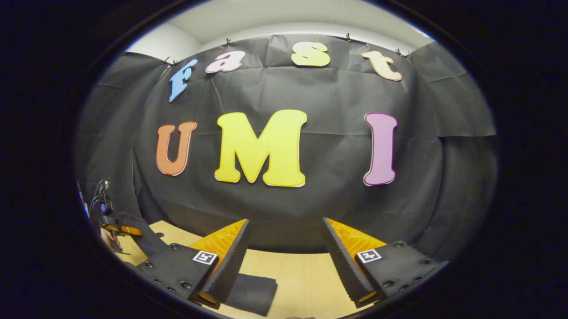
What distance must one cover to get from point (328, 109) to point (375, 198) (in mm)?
438

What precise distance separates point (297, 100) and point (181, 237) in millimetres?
882

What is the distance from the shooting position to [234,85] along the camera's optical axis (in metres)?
0.530

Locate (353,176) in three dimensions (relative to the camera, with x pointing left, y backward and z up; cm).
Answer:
(-24.6, -46.9, -5.5)

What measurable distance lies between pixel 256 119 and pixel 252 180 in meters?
0.260

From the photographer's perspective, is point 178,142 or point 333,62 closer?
point 333,62

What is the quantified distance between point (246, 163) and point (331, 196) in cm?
33.7

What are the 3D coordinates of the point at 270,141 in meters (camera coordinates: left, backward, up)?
(0.051, -0.502, 0.086)

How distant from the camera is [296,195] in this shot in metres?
0.489

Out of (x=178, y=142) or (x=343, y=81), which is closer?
(x=343, y=81)

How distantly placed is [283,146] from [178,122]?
590 mm

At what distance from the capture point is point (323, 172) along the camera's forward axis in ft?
1.568

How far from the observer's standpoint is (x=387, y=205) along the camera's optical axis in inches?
18.32

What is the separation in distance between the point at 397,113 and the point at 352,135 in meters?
0.274

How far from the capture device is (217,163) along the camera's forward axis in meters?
0.526

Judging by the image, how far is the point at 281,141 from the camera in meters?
0.497

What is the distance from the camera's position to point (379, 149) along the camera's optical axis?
1.480ft

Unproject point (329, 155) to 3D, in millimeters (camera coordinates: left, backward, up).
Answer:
(-157, -476, 29)

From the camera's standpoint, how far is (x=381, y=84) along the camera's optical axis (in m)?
0.432

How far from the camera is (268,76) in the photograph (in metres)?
0.518

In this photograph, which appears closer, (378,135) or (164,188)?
(378,135)
